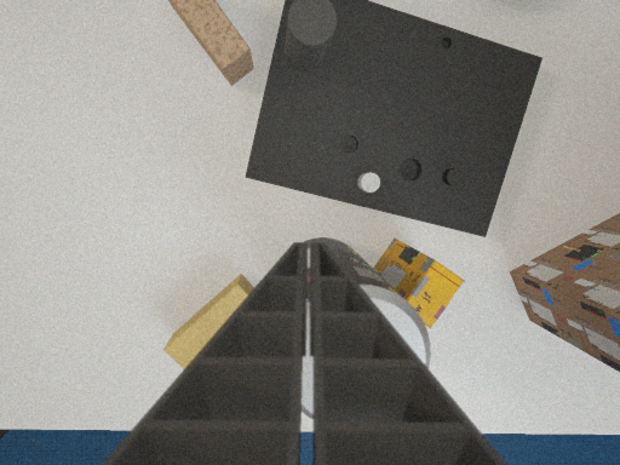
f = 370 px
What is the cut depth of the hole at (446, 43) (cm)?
0.5

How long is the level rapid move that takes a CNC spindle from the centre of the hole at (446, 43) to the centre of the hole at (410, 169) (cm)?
8.3

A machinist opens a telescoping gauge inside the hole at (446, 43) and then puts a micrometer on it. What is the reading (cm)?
0.7

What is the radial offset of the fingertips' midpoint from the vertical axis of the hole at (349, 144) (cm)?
6.1

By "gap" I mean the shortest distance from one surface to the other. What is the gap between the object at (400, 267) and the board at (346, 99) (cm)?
1.7

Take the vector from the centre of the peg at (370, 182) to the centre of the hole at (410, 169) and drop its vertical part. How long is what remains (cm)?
3.1

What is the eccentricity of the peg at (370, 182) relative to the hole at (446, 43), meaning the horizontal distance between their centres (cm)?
10.2

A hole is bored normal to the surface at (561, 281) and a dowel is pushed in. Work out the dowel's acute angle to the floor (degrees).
0

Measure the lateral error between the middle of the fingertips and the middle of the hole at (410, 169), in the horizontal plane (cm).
8.7

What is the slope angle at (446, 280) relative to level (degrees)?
0

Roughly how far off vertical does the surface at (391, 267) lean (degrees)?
0

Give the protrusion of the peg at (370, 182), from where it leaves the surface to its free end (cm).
1.0

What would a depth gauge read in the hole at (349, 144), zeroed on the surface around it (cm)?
0.4

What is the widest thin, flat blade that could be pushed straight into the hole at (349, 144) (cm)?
1.2

